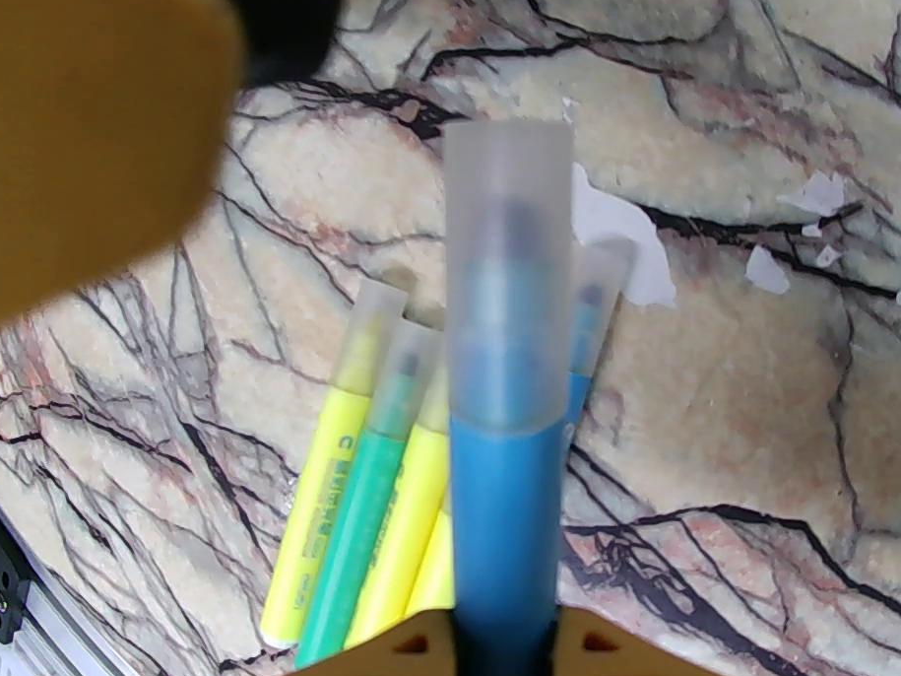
fingertip-to-translucent whitish plastic cap located at (603, 264) lateral offset (centimeters) = 2.6 right
gripper tip distance to the blue pen located at (506, 173) (centimeters) = 6.1
